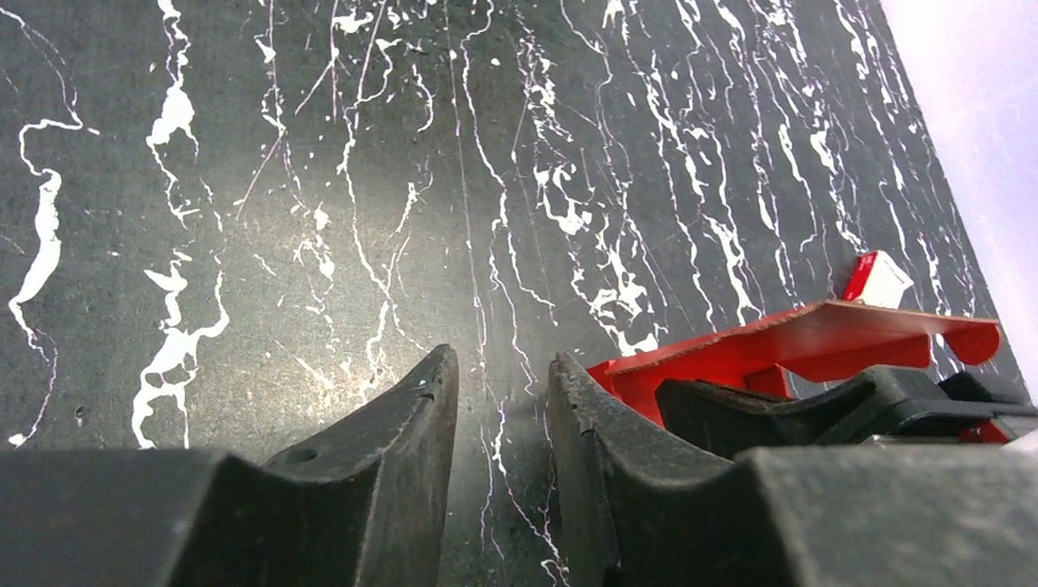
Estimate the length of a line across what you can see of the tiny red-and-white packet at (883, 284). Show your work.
Physical span ≈ 4.5 cm
Edges: (853, 271), (904, 293)
Apparent span = sqrt((904 - 853)^2 + (293 - 271)^2) = 56 px
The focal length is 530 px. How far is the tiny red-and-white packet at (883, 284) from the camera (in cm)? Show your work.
Depth = focal length * physical span / apparent span = 530 * 4.5 / 56 = 42.6 cm
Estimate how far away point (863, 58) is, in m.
0.565
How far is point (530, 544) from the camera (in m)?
0.229
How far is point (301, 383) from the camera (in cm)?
20.4
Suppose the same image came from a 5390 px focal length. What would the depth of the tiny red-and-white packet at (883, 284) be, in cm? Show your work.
Depth = focal length * physical span / apparent span = 5390 * 4.5 / 56 = 433.1 cm
